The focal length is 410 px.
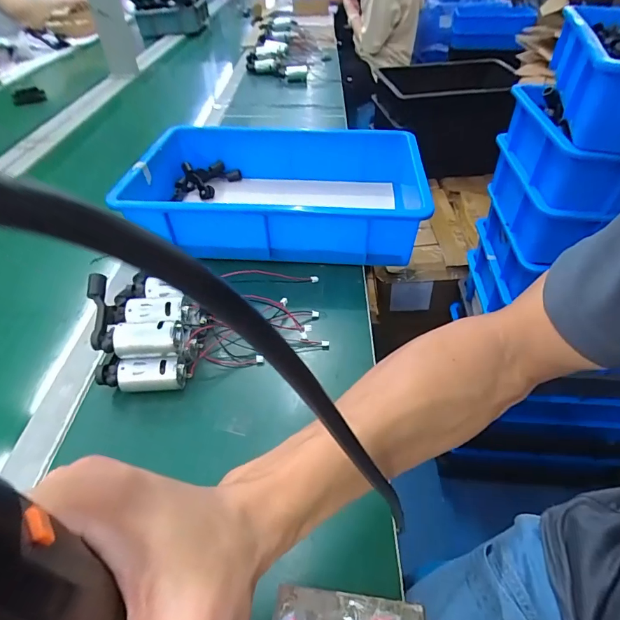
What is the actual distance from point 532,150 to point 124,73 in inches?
47.34

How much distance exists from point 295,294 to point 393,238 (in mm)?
143

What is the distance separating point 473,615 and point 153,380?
36.4 cm

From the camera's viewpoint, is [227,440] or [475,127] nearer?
[227,440]

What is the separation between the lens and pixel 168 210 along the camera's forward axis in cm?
50.4

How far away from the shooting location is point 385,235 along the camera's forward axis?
0.509m

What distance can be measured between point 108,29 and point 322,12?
1207 millimetres

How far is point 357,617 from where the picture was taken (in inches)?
10.56

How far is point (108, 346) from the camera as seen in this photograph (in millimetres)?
392

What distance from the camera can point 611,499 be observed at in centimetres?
38.4

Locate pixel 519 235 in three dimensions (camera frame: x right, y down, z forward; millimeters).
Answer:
(321, -114, 623)

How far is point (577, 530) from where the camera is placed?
0.363 metres

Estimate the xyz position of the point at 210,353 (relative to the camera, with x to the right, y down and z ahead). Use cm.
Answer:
(-10.9, 4.8, 44.5)

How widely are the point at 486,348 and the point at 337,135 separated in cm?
51.5

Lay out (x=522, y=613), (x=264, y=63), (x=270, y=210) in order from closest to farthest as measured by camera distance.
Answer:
(x=522, y=613) < (x=270, y=210) < (x=264, y=63)

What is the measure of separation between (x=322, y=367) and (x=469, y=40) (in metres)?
2.639

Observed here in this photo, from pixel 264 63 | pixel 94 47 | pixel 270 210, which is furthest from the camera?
pixel 94 47

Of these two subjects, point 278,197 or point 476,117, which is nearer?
point 278,197

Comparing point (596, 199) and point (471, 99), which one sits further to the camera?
point (471, 99)

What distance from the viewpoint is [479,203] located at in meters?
1.165

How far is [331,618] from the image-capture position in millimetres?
267

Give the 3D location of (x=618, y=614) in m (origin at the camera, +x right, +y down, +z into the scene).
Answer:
(0.240, 0.236, 0.316)

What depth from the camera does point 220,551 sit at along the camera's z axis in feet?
0.443
